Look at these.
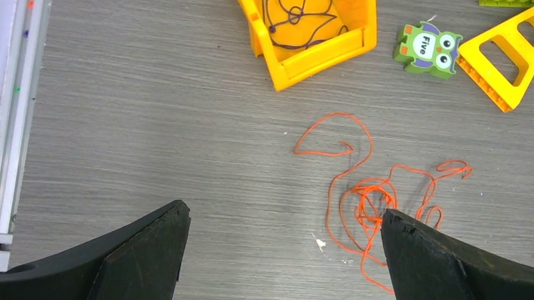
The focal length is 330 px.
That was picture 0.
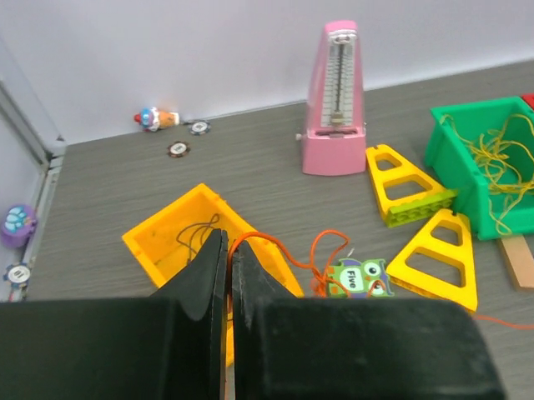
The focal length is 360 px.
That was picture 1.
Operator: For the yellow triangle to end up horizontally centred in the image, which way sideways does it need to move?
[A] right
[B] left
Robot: [B]
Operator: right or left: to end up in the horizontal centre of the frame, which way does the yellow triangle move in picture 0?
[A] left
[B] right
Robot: [A]
